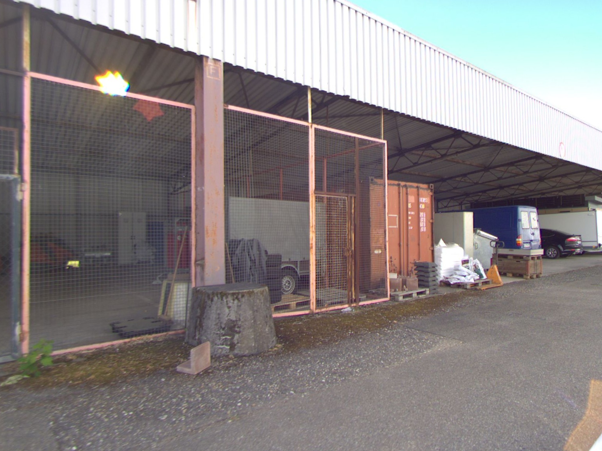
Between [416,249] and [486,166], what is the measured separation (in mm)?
14655

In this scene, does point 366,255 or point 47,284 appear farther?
point 47,284

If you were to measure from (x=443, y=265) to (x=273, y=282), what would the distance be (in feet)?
17.1

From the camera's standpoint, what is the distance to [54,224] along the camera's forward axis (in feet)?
54.8

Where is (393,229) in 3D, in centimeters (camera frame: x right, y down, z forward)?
(222, 8, 914)

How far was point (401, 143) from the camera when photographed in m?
16.1

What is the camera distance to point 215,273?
5.57 metres

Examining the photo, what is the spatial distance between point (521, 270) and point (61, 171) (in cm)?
1798

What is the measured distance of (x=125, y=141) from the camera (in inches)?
567

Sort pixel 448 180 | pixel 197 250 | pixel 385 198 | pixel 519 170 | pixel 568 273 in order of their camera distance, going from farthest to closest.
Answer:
pixel 448 180 → pixel 519 170 → pixel 568 273 → pixel 385 198 → pixel 197 250

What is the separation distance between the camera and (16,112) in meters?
11.3

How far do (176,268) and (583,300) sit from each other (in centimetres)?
783

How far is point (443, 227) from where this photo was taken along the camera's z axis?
40.5 feet

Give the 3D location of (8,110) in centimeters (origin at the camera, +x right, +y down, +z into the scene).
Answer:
(-812, -310, 1118)

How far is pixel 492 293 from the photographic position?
8399mm

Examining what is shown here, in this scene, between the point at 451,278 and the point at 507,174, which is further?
the point at 507,174

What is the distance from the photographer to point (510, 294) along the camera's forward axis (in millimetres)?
8387

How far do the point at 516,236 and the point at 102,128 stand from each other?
14532 mm

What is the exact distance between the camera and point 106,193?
1788 cm

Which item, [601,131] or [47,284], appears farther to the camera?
[601,131]

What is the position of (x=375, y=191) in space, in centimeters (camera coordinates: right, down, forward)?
(161, -70, 826)

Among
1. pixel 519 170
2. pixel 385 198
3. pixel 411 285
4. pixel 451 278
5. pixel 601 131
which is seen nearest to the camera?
pixel 411 285

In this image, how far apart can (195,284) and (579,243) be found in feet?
62.2
